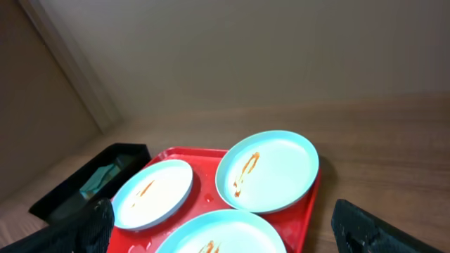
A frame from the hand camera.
Does the plates at <271, 169> appear on the right-hand side relative to the gripper? (Y/N)
Y.
Could you tell me the side and height adjustment to line the gripper up with the tray at <302, 218>? [mm] Roughly is fine.
right by 112; down by 181
Along the approach direction, how far must the gripper still advance to reach the plates at <271, 169>? [mm] Roughly is fine. Number only.
275
